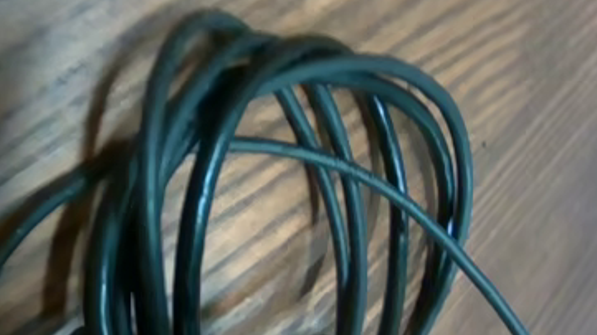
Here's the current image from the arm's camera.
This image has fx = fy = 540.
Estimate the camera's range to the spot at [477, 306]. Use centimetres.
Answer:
20.6
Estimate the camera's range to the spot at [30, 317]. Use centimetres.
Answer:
9.3
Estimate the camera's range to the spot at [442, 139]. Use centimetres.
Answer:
15.5
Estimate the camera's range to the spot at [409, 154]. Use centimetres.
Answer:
16.2
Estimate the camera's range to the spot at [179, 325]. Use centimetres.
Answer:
9.6
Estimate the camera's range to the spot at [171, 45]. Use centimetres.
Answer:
10.1
